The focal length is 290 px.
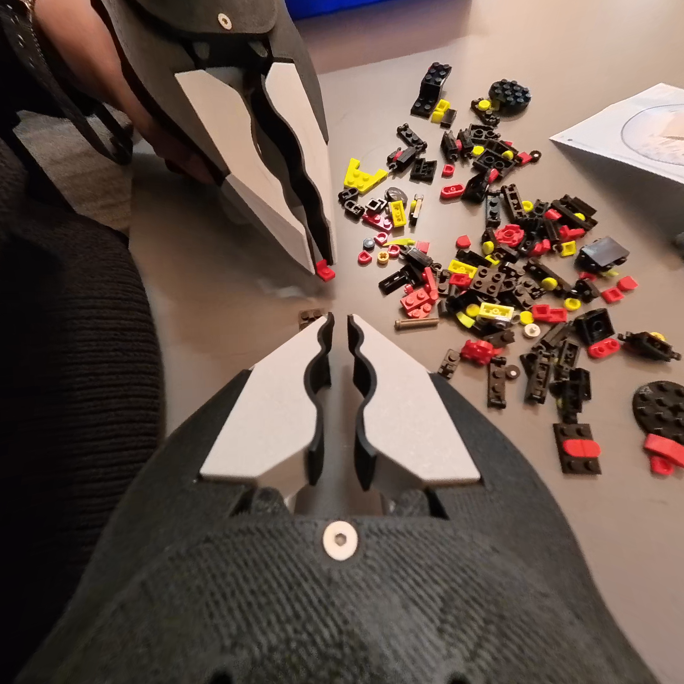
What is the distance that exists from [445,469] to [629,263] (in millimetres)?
203

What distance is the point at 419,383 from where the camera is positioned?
0.293ft

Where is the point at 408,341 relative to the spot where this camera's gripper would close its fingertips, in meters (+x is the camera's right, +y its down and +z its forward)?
(0.040, 0.014, 0.020)

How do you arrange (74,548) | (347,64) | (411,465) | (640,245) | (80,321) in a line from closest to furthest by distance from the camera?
(411,465) < (74,548) < (80,321) < (640,245) < (347,64)

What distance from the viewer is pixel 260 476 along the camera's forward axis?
6.4 centimetres

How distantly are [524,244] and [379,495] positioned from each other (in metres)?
0.173

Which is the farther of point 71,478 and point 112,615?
point 71,478

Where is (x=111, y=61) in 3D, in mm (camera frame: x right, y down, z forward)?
(-110, -134, 137)

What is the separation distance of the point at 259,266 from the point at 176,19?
113 millimetres

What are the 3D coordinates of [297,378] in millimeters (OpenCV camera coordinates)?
(-14, 12, 91)

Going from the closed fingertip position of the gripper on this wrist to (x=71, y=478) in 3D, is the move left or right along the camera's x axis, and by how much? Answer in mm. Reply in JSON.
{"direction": "left", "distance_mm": 129}

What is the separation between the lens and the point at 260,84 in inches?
5.48

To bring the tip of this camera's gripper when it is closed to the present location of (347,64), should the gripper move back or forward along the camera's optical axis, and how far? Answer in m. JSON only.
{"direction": "forward", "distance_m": 0.104}

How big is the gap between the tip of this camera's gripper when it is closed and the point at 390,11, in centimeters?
32.9

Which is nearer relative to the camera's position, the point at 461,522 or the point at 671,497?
the point at 461,522

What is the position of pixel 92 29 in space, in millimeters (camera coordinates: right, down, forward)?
(-118, -149, 136)

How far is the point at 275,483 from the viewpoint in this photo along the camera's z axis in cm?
6.5

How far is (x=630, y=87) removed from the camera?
22.0 cm

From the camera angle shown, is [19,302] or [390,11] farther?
[390,11]

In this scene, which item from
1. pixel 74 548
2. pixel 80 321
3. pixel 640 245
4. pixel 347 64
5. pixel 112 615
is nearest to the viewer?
pixel 112 615

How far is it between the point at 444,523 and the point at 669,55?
39.4 cm

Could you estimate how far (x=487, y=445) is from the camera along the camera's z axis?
0.233 ft

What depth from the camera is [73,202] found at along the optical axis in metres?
1.186

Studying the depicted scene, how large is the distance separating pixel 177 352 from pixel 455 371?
0.170 m

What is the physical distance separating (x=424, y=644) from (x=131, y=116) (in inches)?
8.47

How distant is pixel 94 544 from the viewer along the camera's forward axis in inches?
5.50

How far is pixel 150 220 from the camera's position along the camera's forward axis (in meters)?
0.218
